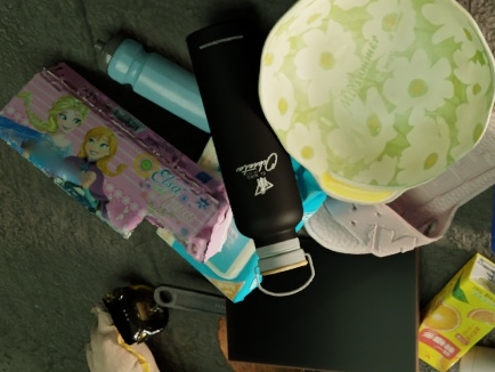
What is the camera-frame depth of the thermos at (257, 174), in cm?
89.3
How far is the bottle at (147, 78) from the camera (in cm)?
94.7
